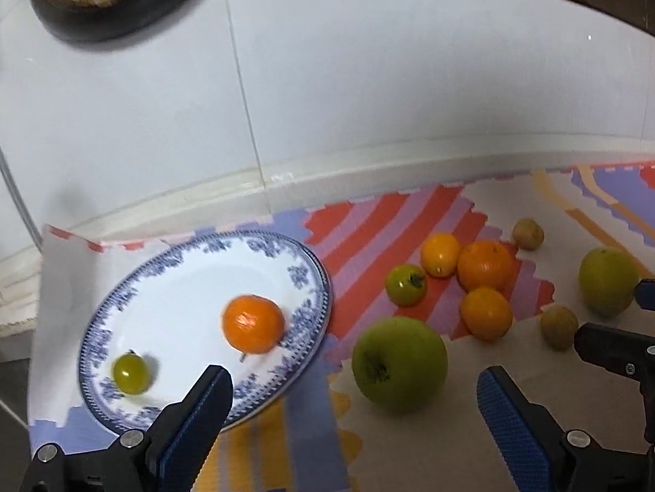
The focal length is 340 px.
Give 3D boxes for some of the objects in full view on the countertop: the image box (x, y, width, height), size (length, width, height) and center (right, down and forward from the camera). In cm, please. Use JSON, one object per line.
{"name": "green apple", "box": [352, 317, 96, 95], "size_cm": [4.3, 4.0, 4.5], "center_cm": [3.8, 6.7, 16.4]}

